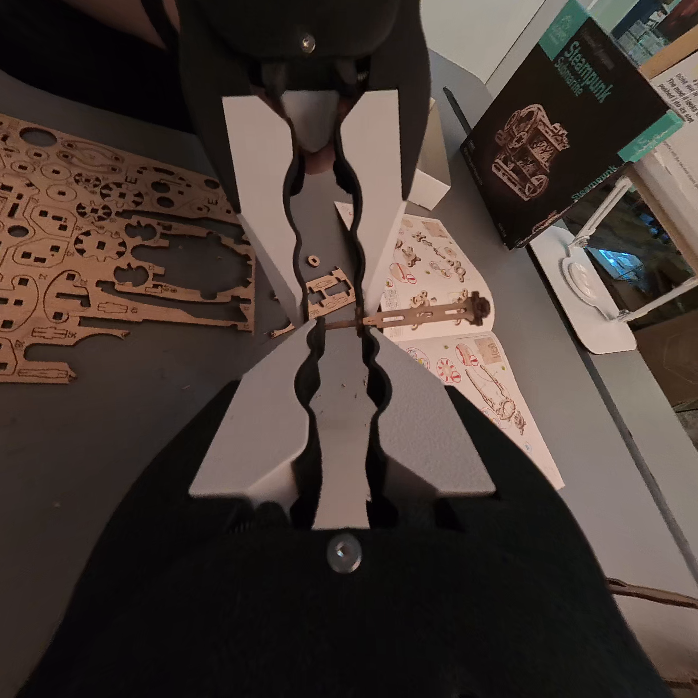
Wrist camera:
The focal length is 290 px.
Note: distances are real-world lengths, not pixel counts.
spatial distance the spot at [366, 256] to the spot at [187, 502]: 4.5 inches
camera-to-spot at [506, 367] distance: 11.4 inches
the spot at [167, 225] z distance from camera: 7.6 inches
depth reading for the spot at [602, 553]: 9.8 inches
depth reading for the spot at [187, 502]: 2.4 inches
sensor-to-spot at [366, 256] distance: 5.4 inches
